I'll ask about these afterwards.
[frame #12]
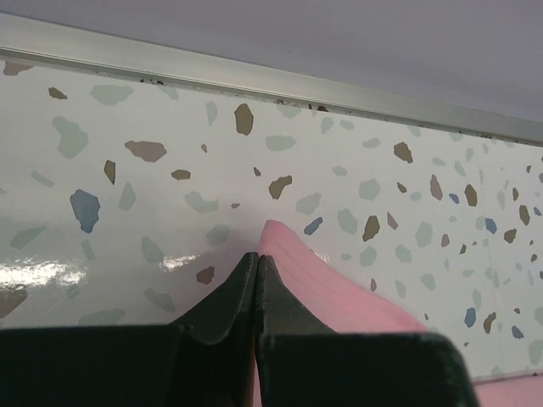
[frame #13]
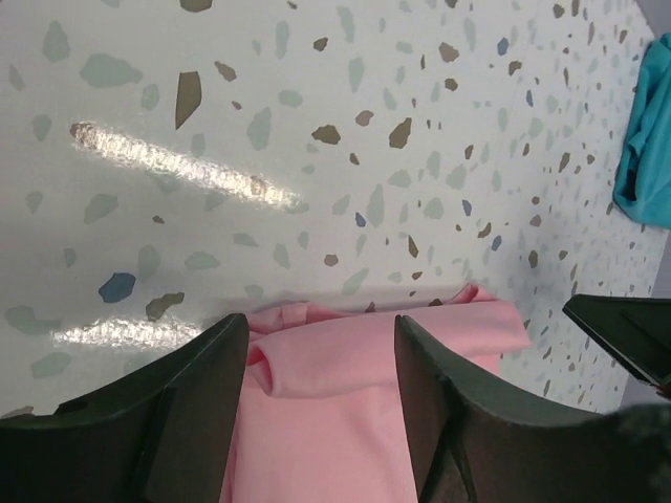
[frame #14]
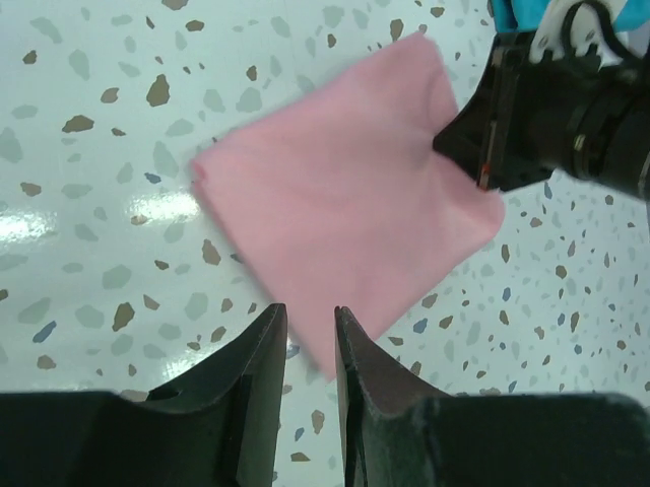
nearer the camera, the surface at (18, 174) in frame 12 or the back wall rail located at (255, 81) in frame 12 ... the surface at (18, 174) in frame 12
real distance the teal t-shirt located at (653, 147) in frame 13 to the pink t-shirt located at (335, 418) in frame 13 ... 486 mm
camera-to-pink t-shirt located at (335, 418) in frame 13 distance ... 249 mm
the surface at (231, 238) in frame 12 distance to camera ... 191 mm
